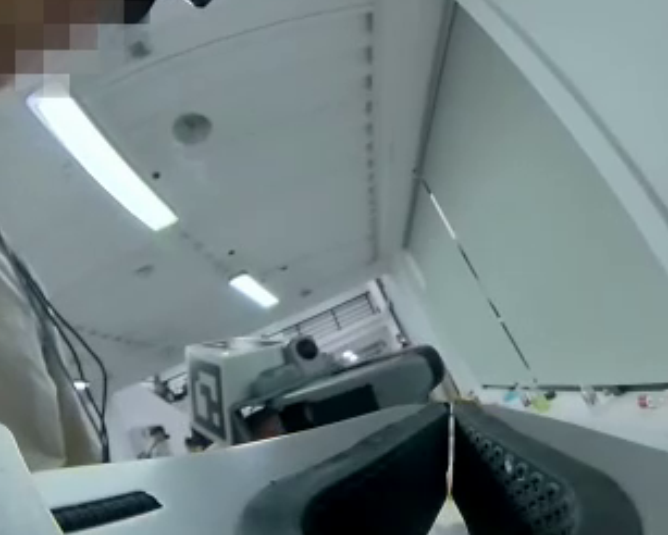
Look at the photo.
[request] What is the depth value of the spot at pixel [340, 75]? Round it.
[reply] 206 centimetres
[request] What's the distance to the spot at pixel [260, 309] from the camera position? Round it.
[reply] 513 centimetres
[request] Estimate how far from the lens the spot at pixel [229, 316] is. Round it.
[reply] 491 centimetres
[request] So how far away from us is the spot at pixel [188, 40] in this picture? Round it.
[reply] 155 centimetres
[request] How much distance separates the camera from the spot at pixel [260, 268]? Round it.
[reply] 408 centimetres
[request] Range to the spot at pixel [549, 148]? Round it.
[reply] 113 centimetres
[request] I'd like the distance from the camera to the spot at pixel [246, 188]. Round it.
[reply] 281 centimetres
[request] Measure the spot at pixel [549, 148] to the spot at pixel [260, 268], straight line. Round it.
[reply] 348 centimetres
